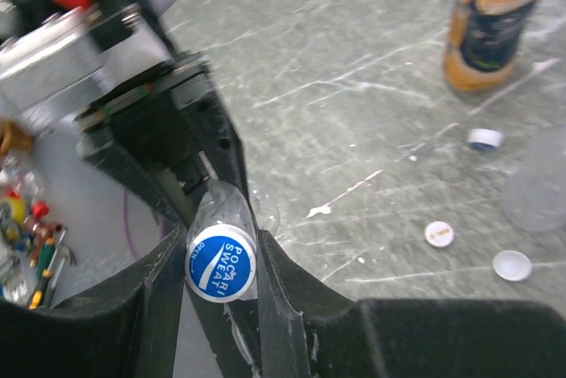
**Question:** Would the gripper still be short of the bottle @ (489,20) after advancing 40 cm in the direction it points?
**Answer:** Nope.

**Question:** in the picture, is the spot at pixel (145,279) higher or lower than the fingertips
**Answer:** Lower.

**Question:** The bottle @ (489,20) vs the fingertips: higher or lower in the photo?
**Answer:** Higher.

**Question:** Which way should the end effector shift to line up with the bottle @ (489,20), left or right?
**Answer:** right

